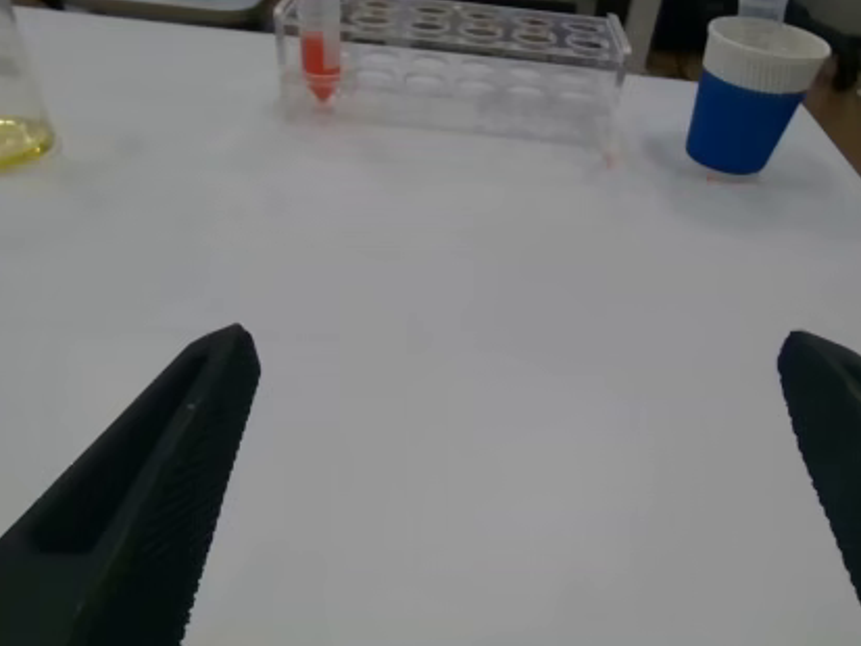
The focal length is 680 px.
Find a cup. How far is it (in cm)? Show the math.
Pixel: (768, 57)
Edge pixels: (699, 87), (797, 106)
Size in pixels = √((797 − 699)² + (106 − 87)²) = 100 px
Physical size ≈ 6.4 cm
Depth = focal length × physical size / size in pixels = 680 × 6.4 / 100 = 43.5 cm
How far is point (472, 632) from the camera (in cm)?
23.1
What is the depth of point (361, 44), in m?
0.500
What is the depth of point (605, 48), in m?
0.478
